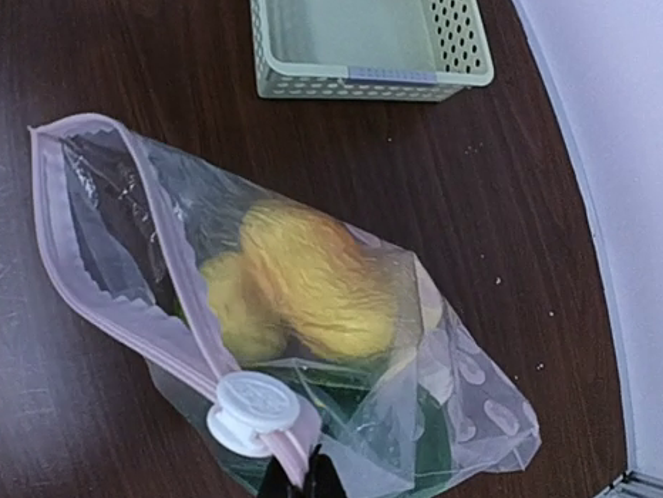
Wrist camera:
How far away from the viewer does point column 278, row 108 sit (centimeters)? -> About 42.1cm.
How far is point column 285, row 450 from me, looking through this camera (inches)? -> About 3.2in.
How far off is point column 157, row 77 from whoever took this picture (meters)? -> About 0.389m.
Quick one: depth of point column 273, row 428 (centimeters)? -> About 7.9cm.
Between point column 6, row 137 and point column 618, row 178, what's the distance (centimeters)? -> About 64.9cm.
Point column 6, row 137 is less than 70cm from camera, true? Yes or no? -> Yes.
